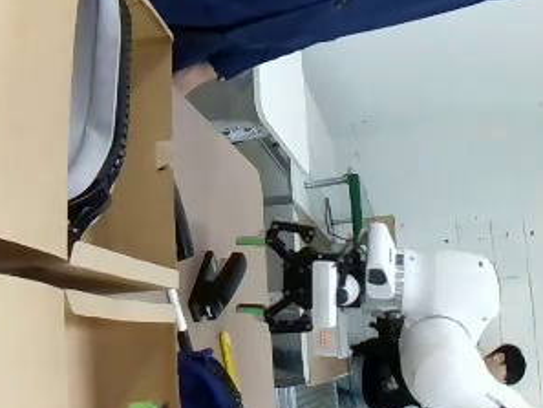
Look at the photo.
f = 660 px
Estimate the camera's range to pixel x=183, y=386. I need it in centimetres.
About 68.1 centimetres from the camera.
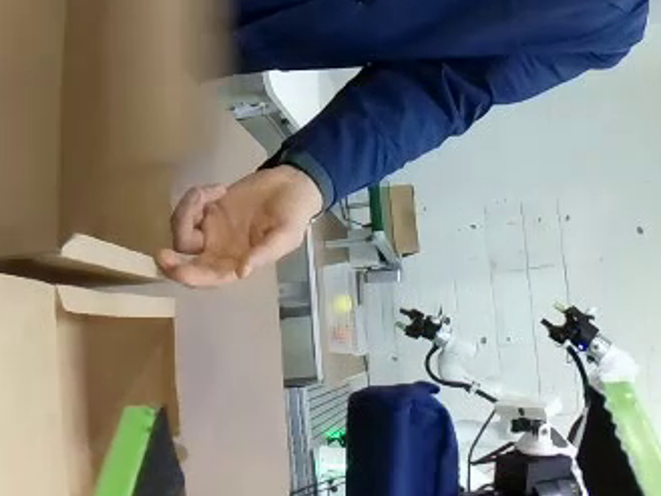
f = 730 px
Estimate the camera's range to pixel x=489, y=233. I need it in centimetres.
About 365.0 centimetres from the camera.
